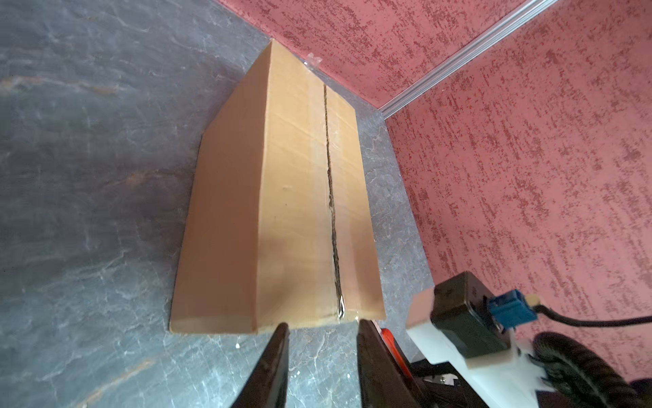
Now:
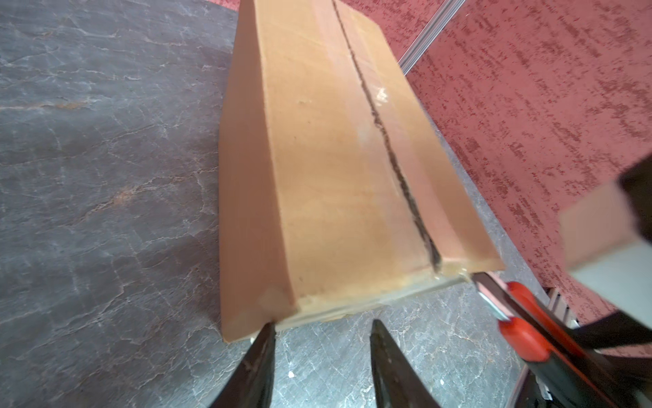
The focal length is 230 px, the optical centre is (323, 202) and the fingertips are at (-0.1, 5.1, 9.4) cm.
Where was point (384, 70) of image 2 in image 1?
[347, 155]
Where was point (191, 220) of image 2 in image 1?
[184, 210]
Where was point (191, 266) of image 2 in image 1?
[177, 247]
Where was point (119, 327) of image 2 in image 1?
[116, 282]
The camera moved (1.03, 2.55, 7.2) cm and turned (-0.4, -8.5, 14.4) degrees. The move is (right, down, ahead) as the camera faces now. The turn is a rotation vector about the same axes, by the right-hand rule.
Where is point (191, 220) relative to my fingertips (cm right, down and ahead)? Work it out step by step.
In image 1: (184, 210)
Lens distortion: small
Without the rotation = (184, 210) rotated by (0.4, 8.5, -14.4) degrees = (232, 236)
Parallax in x = 232 - 191 = 41 px
Pixels from centre = 232 - 323 = -91 px
Depth = (focal length * move right - pixels from centre * move ahead) / parallax = (230 * 1.03 - (-91) * 7.2) / 41 = (236.9 - (-655.2)) / 41 = 892.1 / 41 = 21.8 cm
Right of the camera = (x - centre x) * depth / focal length = (191 - 323) * 21.8 / 230 = -12.5 cm
Down from the camera = (y - centre y) * depth / focal length = (220 - 202) * 21.8 / 230 = 1.7 cm
Offset = (right, down, depth) - fingertips = (-12.5, 1.7, 21.8) - (-0.1, 5.1, 9.4) = (-12.4, -3.4, 12.4) cm
Between the fingers? no
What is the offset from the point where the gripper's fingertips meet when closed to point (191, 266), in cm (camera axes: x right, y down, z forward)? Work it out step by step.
In image 1: (177, 247)
Lens distortion: small
Without the rotation = (177, 247) rotated by (0.4, 8.5, -14.4) degrees = (235, 270)
Parallax in x = 235 - 191 = 44 px
Pixels from centre = 235 - 323 = -88 px
Depth = (focal length * move right - pixels from centre * move ahead) / parallax = (230 * 1.03 - (-88) * 7.2) / 44 = (236.9 - (-633.6)) / 44 = 870.5 / 44 = 19.8 cm
Right of the camera: about -11.4 cm
Down from the camera: about 5.2 cm
Offset = (right, down, depth) - fingertips = (-11.4, 5.2, 19.8) - (-0.1, 5.1, 9.4) = (-11.3, 0.1, 10.4) cm
Between the fingers? no
